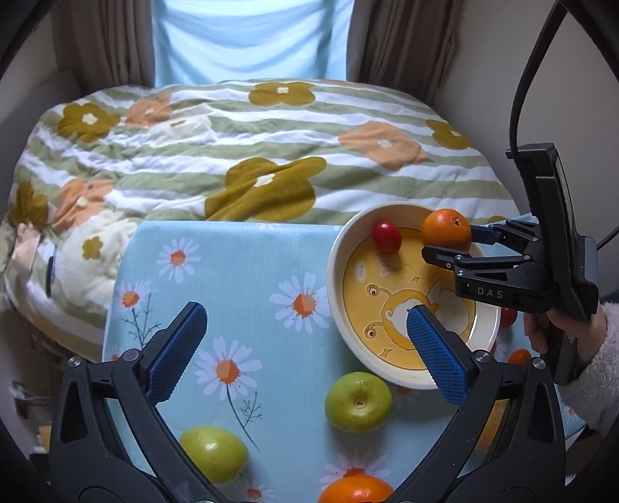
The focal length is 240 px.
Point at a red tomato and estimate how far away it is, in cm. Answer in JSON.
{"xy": [387, 236], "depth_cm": 23.8}
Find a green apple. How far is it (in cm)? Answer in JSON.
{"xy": [358, 402], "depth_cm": 13.6}
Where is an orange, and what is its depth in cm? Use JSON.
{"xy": [445, 228], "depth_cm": 20.9}
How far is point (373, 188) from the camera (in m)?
0.58
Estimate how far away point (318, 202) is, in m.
0.53
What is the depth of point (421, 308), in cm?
10.1
